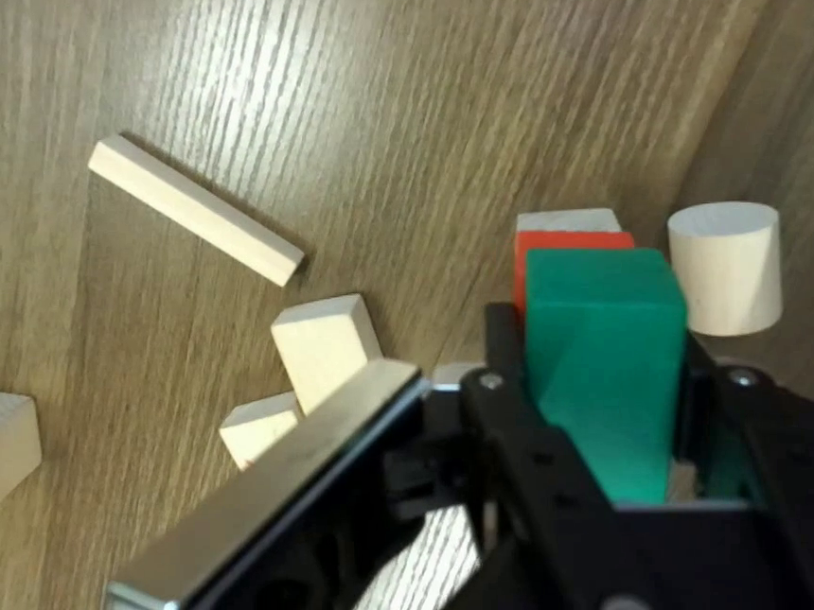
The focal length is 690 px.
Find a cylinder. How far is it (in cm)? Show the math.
Pixel: (721, 233)
Edge pixels: (722, 202), (729, 335)
Apparent size = sqrt((729 - 722)^2 + (335 - 202)^2) = 133 px
Actual size ≈ 4.0 cm
Depth = focal length * actual size / apparent size = 690 * 4.0 / 133 = 20.8 cm
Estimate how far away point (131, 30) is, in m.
0.209
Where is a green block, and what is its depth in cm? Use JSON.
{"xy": [604, 294], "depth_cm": 13.9}
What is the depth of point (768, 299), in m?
0.196
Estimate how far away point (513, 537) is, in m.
0.089
